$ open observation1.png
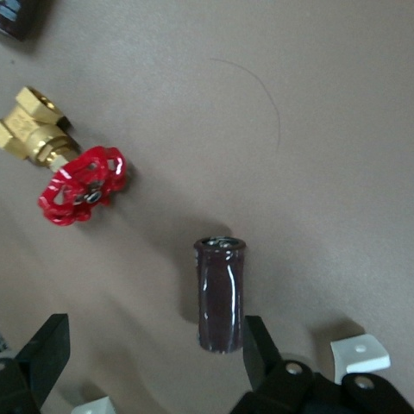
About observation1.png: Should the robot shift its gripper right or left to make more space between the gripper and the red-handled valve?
right
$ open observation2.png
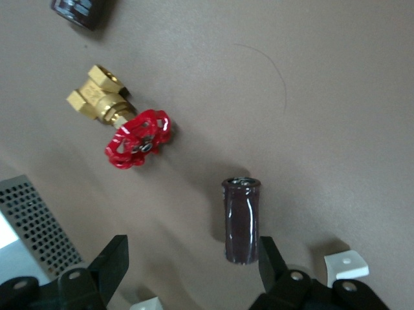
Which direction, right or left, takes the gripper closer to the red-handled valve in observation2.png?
left
